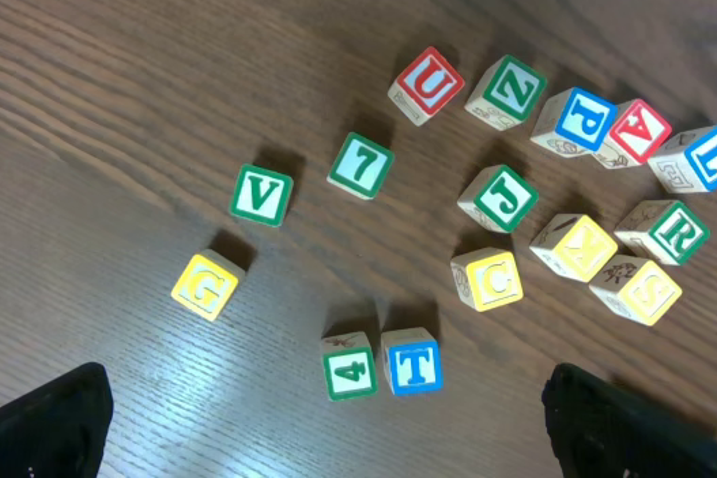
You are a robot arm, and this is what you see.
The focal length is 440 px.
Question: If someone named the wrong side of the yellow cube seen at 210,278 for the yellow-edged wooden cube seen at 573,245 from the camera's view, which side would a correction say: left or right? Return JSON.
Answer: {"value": "right"}

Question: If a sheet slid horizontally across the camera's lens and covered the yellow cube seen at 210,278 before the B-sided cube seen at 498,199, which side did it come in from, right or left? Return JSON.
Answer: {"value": "left"}

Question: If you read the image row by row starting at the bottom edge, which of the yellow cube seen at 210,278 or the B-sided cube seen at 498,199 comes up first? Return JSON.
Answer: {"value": "the yellow cube"}

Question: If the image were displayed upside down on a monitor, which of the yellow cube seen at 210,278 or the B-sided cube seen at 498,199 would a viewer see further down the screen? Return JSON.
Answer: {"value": "the B-sided cube"}

